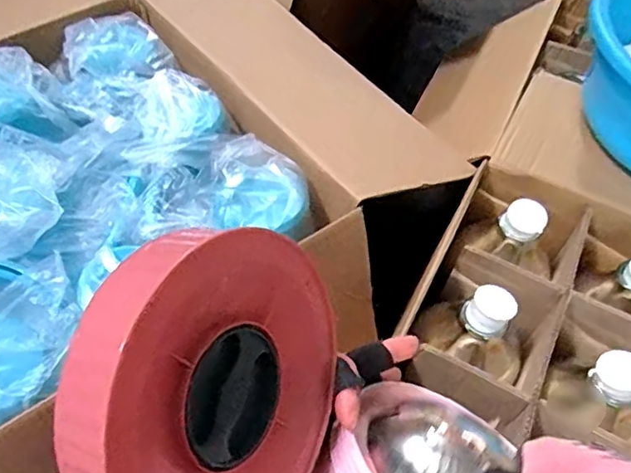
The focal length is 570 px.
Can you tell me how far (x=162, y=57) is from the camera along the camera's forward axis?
2.462 feet

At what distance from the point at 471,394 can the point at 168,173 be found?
1.327 ft

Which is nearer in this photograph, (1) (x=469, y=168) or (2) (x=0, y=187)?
(2) (x=0, y=187)

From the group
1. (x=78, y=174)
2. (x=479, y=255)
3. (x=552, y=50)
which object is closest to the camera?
(x=78, y=174)

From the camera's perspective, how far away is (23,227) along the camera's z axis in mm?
510

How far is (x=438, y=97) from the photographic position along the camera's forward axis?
3.375ft

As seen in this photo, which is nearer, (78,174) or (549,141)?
(78,174)

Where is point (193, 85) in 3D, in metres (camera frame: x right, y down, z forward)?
(-0.148, -0.177, 0.697)

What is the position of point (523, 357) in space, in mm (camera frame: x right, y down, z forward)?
(242, 144, 670)

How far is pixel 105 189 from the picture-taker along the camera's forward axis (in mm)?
614

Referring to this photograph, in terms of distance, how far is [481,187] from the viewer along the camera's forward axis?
75.8cm

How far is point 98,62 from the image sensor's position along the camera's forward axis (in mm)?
724

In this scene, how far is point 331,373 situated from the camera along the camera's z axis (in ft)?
1.041

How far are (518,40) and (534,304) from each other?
0.489 m

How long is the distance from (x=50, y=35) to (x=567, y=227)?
716 mm

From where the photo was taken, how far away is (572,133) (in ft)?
2.638

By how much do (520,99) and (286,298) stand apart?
66.1cm

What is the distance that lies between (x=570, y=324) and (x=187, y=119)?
0.503m

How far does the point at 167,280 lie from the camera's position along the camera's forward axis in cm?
21.2

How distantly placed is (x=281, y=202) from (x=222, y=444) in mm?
370

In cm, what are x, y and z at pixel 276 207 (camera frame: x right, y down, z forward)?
(-4.1, -2.9, 59.6)

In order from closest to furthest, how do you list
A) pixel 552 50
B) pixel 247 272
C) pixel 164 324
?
pixel 164 324 → pixel 247 272 → pixel 552 50

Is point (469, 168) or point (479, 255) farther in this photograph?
point (469, 168)
